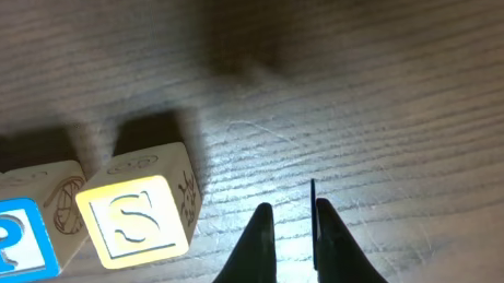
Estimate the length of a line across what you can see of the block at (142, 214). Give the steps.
Real size ~ 4.0 cm
Edges: (127, 153), (154, 260)
Apparent size = sqrt((154 - 127)**2 + (260 - 153)**2) = 110 px
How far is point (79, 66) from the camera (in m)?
0.131
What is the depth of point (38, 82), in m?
0.131
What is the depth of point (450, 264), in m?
0.165
